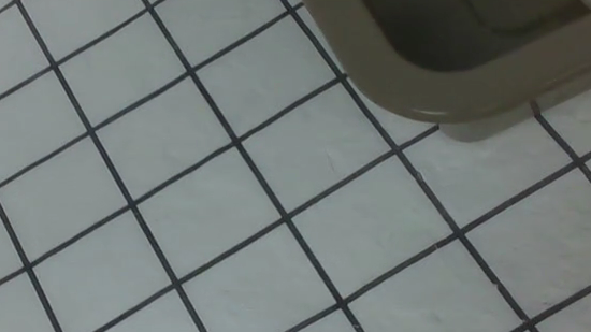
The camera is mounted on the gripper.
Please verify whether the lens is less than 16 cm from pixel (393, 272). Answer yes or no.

No

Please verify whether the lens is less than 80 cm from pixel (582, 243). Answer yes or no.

Yes

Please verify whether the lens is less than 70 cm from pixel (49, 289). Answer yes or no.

Yes

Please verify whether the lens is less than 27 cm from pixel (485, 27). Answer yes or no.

No

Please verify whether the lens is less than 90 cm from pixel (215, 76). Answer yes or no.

Yes

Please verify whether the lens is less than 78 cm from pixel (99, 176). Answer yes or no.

Yes

